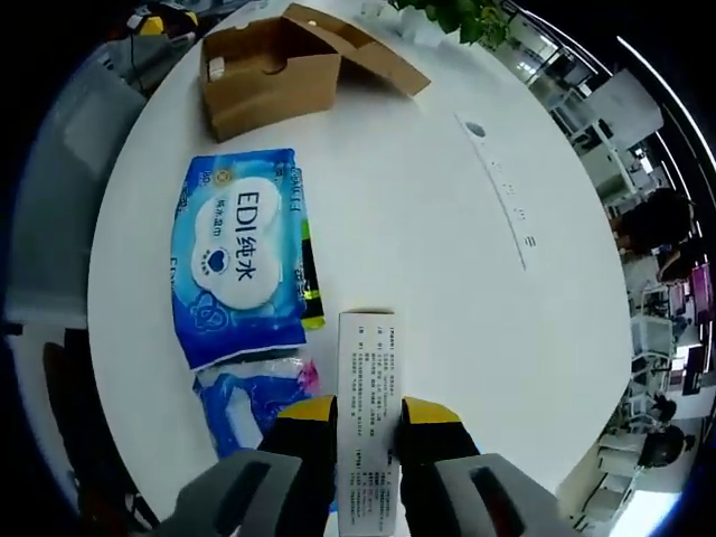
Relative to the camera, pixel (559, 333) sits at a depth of 26.7 centimetres.
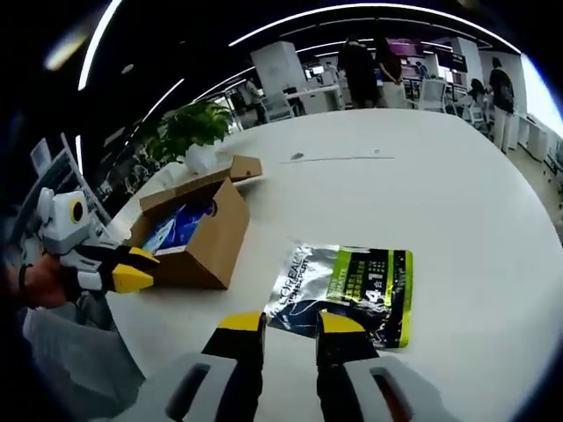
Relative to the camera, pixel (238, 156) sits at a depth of 30.2 centimetres.
